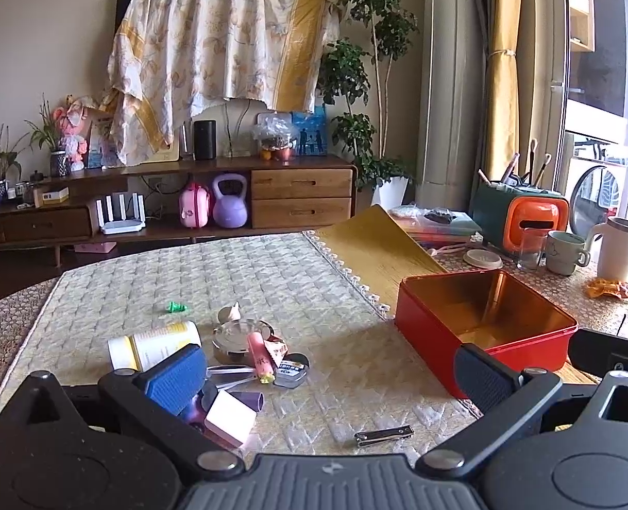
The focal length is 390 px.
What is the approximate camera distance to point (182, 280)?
630mm

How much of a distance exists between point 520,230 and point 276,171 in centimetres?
130.0

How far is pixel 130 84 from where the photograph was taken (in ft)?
5.384

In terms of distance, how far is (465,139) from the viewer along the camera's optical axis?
5.958 feet

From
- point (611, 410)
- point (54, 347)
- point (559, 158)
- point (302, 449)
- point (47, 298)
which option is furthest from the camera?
point (559, 158)

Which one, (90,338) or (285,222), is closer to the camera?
(90,338)

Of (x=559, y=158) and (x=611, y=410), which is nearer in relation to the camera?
(x=611, y=410)

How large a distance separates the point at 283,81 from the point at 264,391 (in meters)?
1.829

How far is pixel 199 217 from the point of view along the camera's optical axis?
183.7 cm

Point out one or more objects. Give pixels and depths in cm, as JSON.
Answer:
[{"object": "metal nail clipper", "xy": [383, 436], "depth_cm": 32.6}, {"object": "pink tube", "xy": [259, 358], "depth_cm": 39.6}, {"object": "round metal tin", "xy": [237, 339], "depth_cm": 43.8}, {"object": "empty red tin box", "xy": [482, 324], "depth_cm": 52.8}, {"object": "pink block", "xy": [231, 419], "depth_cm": 32.1}]

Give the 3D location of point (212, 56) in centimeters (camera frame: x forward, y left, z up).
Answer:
(175.5, 53.2, 101.8)

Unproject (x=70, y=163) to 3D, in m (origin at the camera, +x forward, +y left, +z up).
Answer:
(1.774, 1.341, 0.499)

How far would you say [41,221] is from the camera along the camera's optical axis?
163.8 cm

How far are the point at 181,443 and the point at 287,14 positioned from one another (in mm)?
2137

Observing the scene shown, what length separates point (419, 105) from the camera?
196.8 cm

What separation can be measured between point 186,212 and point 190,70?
0.731m

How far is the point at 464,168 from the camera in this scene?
187.2 cm

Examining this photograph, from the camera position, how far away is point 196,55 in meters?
1.696
